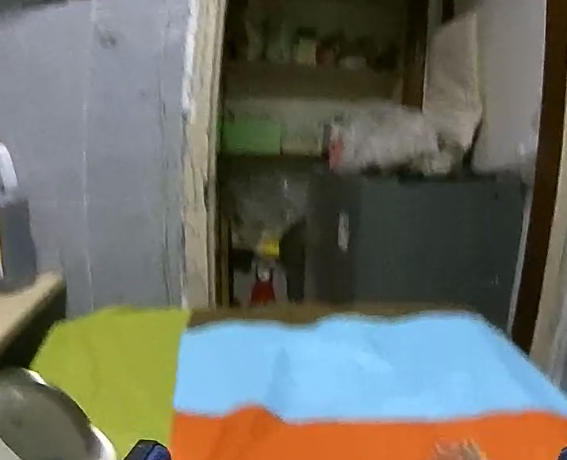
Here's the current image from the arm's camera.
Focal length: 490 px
What distance is point 231,293 from the camera at?
about 196.8 cm
How far back from the lens is point 303,452?
about 31.4 cm
Estimate, in the real 3D scene, the distance from point 162,66 to point 340,302.
about 83.6 cm
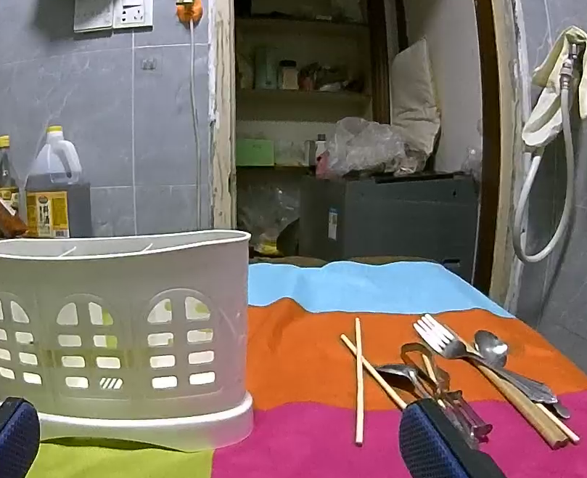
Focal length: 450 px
What distance is point 355,215 from the camera at?
about 133.5 cm
How far back from the lens is point 63,143?
about 77.2 cm
Estimate, in the real 3D scene, the distance from point 289,27 to point 50,139.
about 168.7 cm
